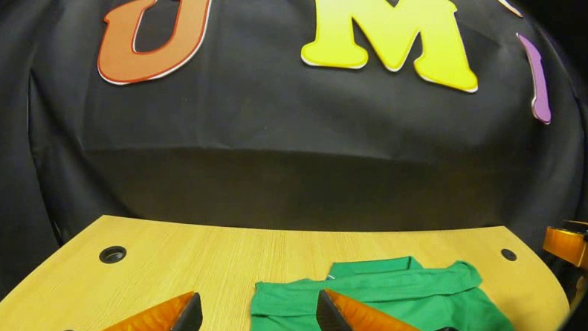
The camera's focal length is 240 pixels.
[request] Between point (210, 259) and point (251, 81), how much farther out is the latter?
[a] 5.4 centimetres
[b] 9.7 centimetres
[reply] a
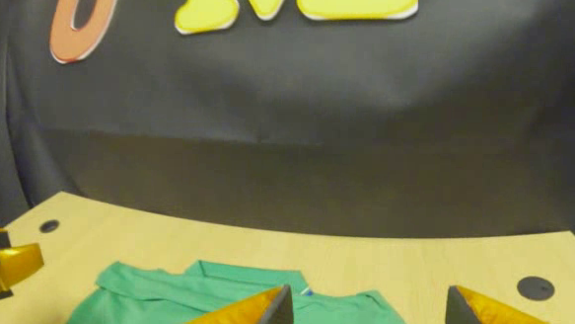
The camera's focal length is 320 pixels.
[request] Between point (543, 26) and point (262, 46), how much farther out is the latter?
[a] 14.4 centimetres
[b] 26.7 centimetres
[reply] a
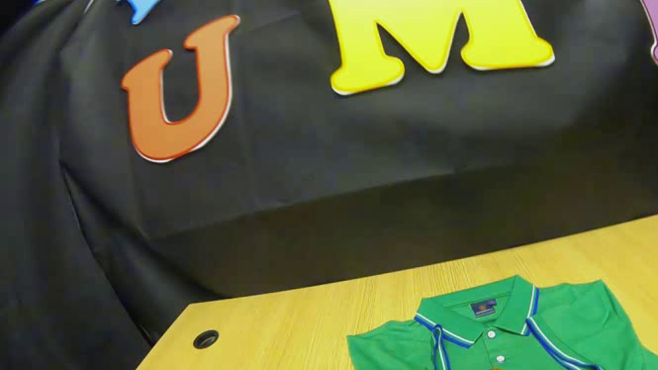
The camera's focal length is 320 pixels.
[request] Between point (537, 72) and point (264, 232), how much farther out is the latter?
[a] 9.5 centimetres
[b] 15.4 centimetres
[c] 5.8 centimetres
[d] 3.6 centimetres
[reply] b
